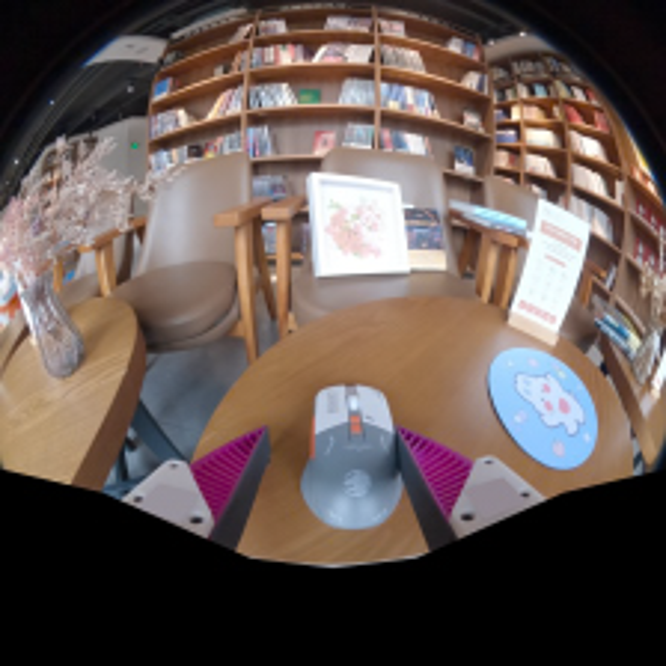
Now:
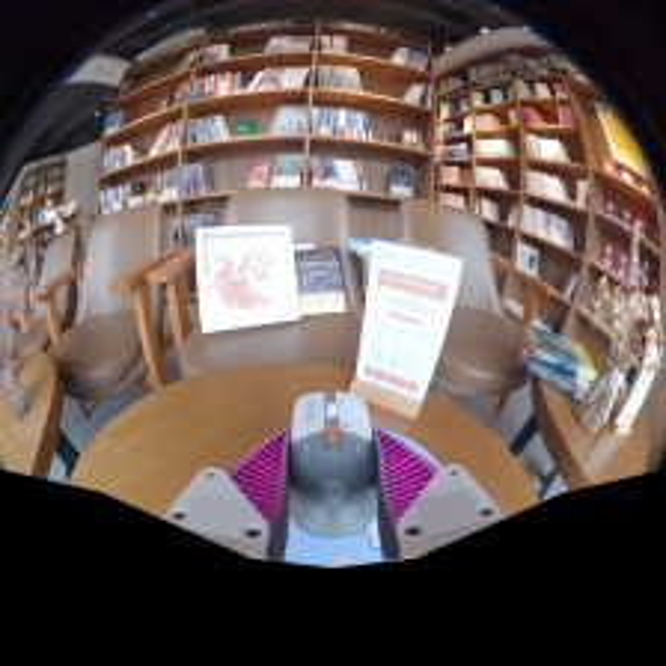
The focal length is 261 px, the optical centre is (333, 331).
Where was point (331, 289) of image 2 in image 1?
[433, 248]
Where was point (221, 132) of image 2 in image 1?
[286, 98]
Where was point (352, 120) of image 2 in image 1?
[418, 98]
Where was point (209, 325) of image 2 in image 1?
[324, 269]
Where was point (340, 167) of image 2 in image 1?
[409, 141]
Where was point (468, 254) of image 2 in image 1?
hidden
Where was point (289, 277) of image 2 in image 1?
[399, 232]
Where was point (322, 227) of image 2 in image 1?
[420, 190]
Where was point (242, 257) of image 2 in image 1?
[355, 206]
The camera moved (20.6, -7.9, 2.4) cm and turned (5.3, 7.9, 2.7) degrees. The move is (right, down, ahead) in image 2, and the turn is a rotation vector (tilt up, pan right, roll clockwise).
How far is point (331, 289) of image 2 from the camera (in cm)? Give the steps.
Same point in image 1: (433, 248)
Lens distortion: too large to triangulate
Estimated depth: about 79.8 cm
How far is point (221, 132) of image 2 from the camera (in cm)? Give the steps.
Same point in image 1: (286, 98)
Lens distortion: too large to triangulate
Estimated depth: about 119.2 cm
